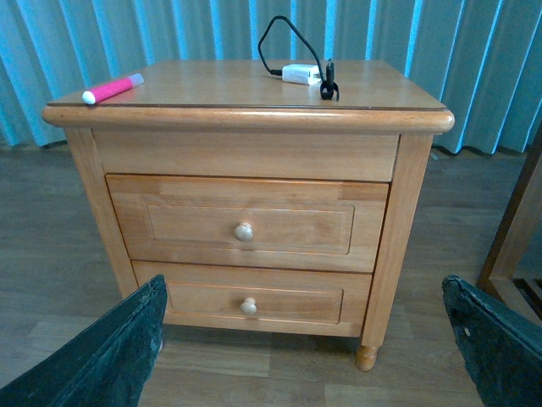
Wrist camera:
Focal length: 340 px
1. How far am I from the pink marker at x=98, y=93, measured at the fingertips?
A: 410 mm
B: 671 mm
A
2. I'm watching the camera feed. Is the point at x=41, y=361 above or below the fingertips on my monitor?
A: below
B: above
A
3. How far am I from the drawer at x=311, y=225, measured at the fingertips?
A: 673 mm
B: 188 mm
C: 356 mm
C
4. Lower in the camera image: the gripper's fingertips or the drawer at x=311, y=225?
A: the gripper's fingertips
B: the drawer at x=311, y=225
A
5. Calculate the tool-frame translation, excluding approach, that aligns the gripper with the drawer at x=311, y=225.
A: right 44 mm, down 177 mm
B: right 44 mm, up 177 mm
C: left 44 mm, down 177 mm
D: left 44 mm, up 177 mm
A
